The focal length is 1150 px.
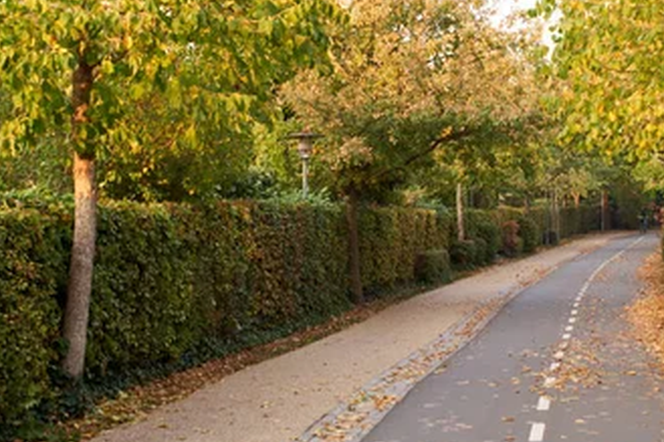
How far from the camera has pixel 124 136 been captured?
14.5 metres

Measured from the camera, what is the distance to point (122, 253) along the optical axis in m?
15.5

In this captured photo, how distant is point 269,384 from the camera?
16.1m

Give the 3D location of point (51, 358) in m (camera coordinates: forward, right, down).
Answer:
(13.38, -3.16, 1.56)

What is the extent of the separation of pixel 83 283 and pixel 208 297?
4.99 m

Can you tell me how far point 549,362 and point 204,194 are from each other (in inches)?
281

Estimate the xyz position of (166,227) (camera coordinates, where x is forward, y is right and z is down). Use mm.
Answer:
(16948, -2378, 89)

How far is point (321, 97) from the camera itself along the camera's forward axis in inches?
1091

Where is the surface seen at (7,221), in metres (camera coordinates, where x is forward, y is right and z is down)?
(12.56, -3.42, 0.00)

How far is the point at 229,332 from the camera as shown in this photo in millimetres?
20047

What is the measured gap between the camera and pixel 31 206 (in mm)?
14274

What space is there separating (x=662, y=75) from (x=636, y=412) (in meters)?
3.98

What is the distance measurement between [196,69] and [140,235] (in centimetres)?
335

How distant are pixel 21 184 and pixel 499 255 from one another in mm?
31458

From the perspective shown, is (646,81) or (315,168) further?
(315,168)

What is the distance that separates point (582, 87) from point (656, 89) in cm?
114

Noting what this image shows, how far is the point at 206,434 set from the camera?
12.4 metres

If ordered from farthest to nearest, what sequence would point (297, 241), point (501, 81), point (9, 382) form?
point (501, 81)
point (297, 241)
point (9, 382)

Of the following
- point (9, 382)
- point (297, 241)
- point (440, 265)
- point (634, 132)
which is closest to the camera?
point (9, 382)

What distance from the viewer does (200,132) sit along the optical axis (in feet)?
50.3

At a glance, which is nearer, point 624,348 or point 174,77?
point 174,77

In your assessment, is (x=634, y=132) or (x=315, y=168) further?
(x=315, y=168)

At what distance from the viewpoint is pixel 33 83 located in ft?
41.8
